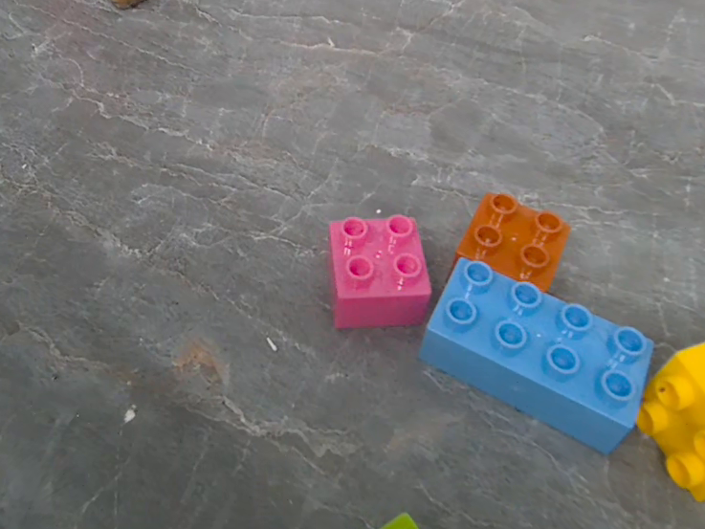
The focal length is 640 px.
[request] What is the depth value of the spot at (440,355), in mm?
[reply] about 219 millimetres
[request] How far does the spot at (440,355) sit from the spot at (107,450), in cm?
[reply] about 11.2 centimetres
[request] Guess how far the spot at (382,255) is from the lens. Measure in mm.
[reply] about 227 millimetres
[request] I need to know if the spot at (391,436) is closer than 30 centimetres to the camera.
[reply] yes
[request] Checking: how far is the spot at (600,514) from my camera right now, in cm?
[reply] about 20.4 centimetres
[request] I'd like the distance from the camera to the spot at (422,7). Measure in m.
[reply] about 0.348 metres
